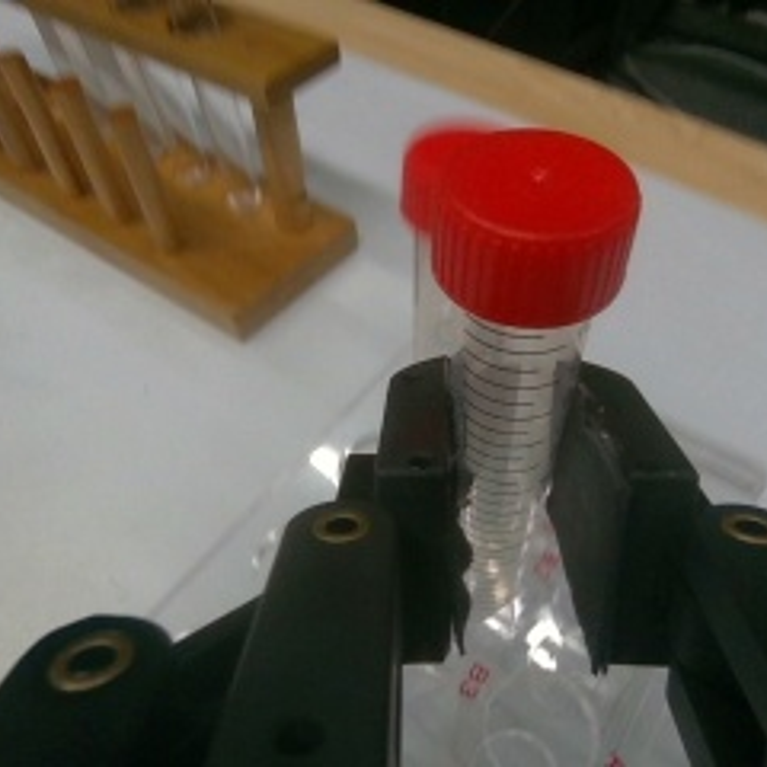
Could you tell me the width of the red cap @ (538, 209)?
0.017 m

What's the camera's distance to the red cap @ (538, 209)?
0.056 m

